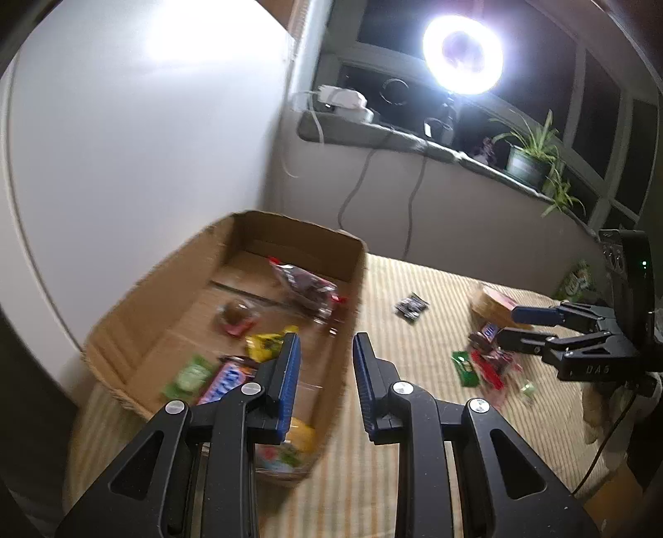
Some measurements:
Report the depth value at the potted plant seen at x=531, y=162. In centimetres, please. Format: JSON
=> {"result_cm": 55.6}
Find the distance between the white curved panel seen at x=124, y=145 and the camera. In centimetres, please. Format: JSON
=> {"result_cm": 14.4}
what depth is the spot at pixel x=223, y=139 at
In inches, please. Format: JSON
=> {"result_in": 12.9}
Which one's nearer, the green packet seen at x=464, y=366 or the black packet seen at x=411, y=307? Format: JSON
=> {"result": "green packet"}
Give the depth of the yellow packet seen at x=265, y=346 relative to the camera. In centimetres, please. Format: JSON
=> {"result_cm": 21.3}
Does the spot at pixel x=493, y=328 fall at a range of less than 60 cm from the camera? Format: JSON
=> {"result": true}
